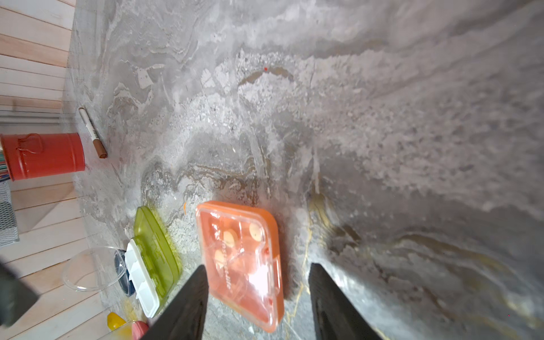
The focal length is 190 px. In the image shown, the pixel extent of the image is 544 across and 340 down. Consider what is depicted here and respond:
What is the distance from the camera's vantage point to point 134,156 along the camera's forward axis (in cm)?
25.6

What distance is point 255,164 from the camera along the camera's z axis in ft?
0.41

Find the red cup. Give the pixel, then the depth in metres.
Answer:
[44,156], 0.409 metres

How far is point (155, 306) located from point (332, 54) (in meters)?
0.32

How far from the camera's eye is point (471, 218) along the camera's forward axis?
67 millimetres

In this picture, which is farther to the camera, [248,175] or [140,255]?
[140,255]

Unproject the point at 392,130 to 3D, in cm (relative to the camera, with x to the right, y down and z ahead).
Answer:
(5.3, -1.4, 7.7)

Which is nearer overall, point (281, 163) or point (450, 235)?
point (450, 235)

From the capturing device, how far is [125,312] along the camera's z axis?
0.43 meters

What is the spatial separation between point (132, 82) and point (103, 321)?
2.773ft

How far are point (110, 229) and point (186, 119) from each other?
0.38 metres

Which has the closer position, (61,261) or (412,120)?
(412,120)

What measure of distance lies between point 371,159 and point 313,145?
28mm

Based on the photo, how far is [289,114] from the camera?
0.10 metres

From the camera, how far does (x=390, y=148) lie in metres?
0.08

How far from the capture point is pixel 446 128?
0.07m

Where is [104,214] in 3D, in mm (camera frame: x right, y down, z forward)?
(-336, 94, 410)

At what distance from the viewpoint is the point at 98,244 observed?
0.51m
